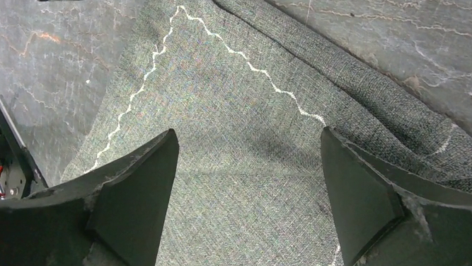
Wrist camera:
Depth-wise, along the approach, the cloth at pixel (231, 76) lies in front of the fingers by 62 millimeters.
